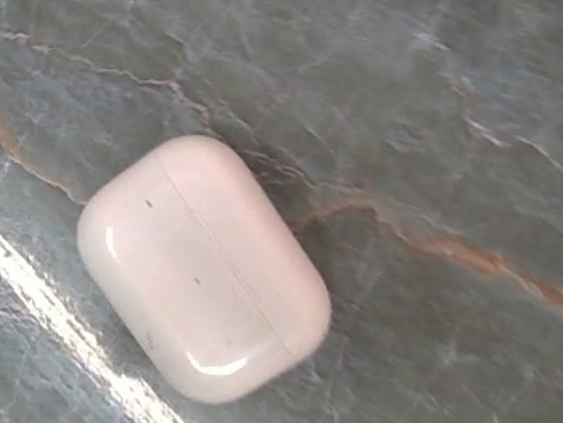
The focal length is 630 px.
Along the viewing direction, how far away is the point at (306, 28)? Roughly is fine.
16 cm
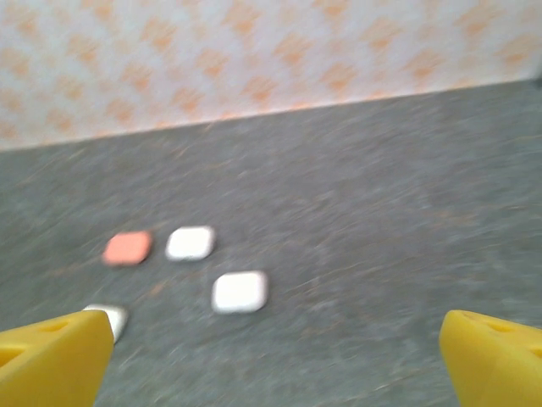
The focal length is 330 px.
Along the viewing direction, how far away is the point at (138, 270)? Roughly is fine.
43 cm
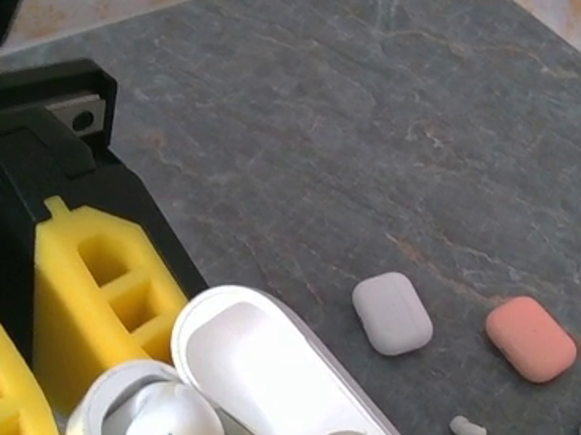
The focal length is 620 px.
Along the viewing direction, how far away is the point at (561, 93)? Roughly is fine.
60 cm
